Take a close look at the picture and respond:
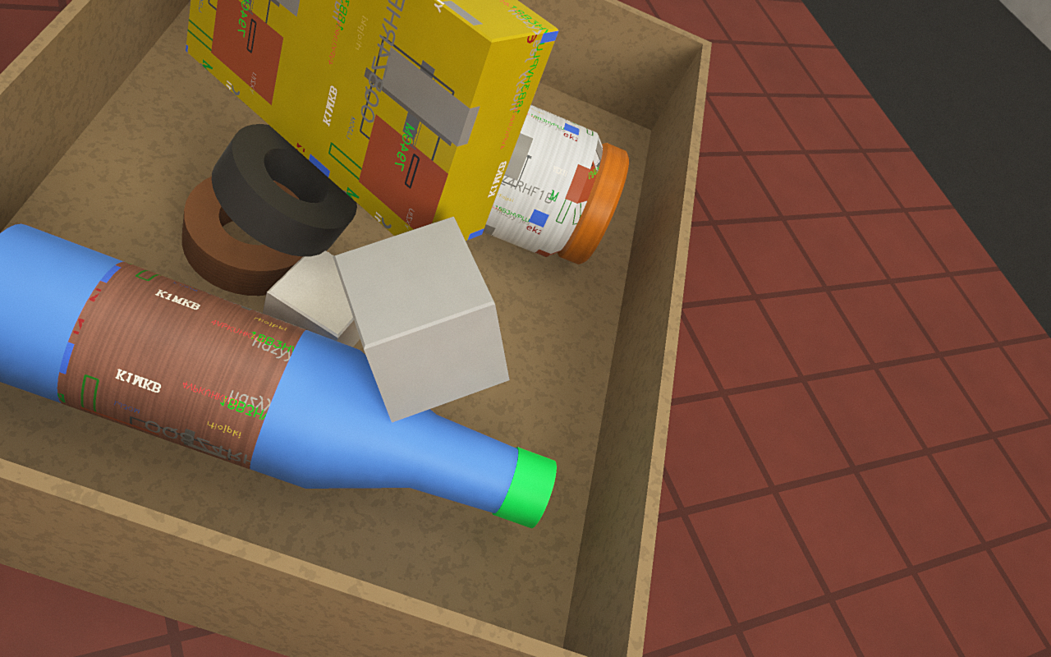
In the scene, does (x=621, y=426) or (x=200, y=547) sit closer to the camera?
(x=200, y=547)

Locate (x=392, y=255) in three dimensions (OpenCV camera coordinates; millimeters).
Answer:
(-50, -28, 354)

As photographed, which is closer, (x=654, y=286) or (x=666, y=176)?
(x=654, y=286)

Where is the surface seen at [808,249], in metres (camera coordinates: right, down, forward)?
(0.185, -0.052, 0.609)

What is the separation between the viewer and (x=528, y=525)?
1.269ft

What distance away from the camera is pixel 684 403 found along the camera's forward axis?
0.50 metres

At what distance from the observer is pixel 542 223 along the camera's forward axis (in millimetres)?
473

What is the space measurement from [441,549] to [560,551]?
0.180ft

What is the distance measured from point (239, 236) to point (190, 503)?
0.465ft

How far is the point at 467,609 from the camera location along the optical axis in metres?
0.39

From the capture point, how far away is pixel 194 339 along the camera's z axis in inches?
13.69

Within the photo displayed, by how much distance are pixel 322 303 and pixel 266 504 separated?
8.8 cm

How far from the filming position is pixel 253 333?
0.36 m

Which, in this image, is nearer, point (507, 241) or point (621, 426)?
point (621, 426)

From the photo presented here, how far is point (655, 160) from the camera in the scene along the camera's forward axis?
22.54 inches

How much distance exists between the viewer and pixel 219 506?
376 millimetres

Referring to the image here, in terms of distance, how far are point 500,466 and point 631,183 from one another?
26.1 cm

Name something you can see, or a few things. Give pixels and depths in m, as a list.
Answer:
- bottle [234, 383]: 0.347 m
- cube [424, 318]: 0.333 m
